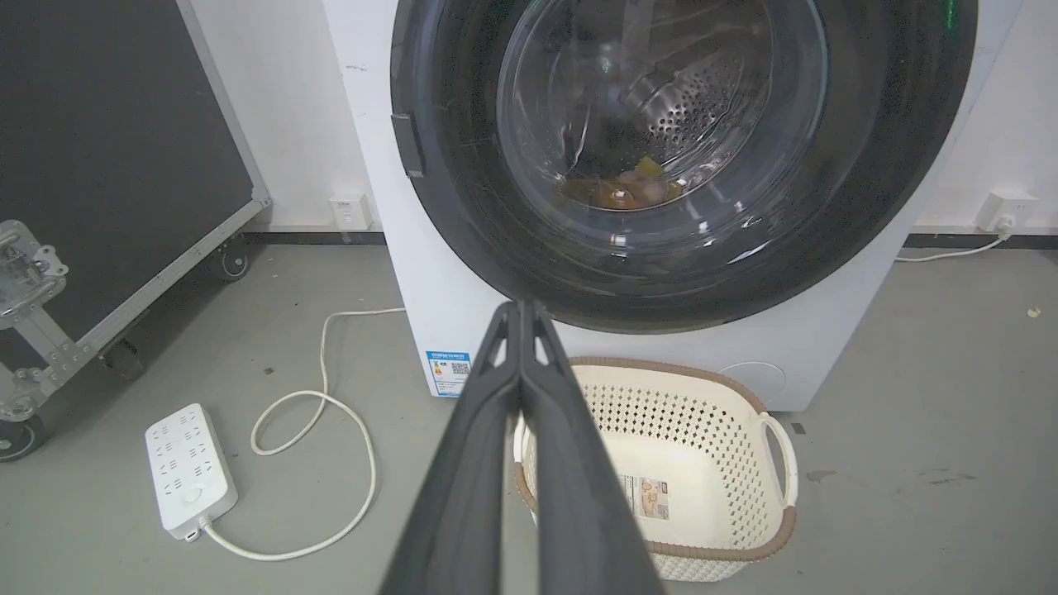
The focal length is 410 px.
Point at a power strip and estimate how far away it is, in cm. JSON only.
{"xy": [196, 492], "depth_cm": 59.1}
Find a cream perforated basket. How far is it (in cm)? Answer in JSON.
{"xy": [684, 424], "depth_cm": 60.7}
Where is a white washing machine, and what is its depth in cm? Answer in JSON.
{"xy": [655, 162], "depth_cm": 45.6}
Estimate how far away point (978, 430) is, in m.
0.618
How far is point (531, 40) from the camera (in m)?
0.380
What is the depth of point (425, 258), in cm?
52.3
